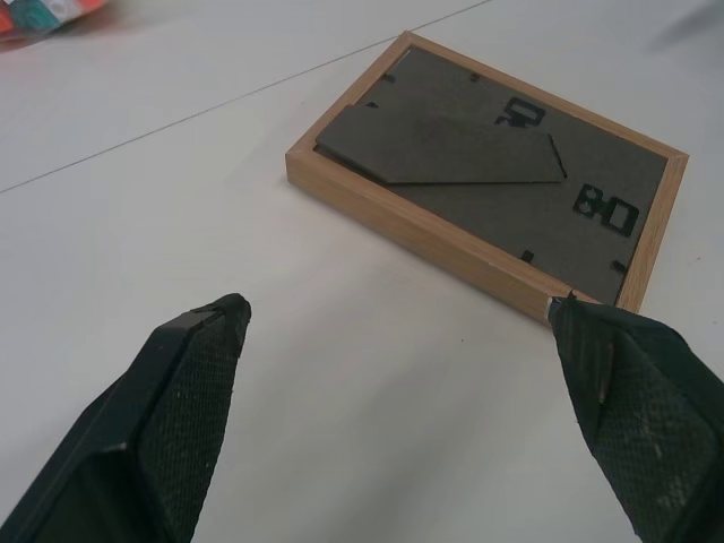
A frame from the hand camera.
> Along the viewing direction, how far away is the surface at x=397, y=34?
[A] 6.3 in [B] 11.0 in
[B] 11.0 in
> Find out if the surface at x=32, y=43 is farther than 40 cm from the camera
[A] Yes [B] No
[B] No
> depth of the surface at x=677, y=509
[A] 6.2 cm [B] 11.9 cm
[A] 6.2 cm
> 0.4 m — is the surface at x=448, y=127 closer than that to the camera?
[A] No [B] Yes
[B] Yes
